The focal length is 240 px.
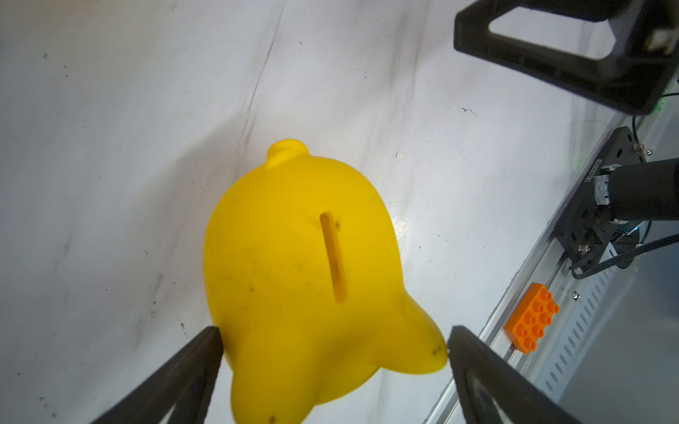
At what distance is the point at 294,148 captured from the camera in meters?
0.111

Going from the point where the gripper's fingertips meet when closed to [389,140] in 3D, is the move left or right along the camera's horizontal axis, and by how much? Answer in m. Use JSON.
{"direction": "right", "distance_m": 0.047}

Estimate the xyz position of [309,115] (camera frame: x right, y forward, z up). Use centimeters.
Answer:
(-2.2, 19.1, 6.9)

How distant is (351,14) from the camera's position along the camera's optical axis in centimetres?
20.9

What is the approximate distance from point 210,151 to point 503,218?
0.283 meters

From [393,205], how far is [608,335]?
33.5 cm

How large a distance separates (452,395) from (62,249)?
1.030 feet

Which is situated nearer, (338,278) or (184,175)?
(338,278)

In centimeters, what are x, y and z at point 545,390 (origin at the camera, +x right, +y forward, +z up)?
(22.6, 25.7, -18.6)

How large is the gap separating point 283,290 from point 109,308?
0.451 feet

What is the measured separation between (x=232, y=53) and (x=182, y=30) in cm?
3.4

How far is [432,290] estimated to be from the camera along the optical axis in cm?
21.9

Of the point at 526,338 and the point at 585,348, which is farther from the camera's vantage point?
the point at 585,348

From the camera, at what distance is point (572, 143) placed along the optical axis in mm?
297

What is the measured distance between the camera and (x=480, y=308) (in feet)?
0.775

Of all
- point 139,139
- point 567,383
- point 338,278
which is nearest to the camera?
point 338,278

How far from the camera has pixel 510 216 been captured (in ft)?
0.841

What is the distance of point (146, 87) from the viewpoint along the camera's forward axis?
0.516 ft

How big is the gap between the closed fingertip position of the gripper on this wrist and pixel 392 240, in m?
0.045

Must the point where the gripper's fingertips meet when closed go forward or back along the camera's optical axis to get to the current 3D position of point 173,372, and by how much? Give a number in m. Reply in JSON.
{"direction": "back", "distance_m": 0.026}

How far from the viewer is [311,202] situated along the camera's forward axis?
93 millimetres

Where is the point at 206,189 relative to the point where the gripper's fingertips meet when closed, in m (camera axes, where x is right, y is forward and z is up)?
(-0.090, 0.070, 0.061)

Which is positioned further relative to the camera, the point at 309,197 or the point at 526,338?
the point at 526,338

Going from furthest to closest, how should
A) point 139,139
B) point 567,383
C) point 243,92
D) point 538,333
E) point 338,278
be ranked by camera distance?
point 567,383 > point 538,333 > point 243,92 > point 139,139 > point 338,278

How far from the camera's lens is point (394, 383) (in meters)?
0.202

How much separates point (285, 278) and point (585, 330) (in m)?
0.388

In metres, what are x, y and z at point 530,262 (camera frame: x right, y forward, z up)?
(0.215, 0.262, -0.058)
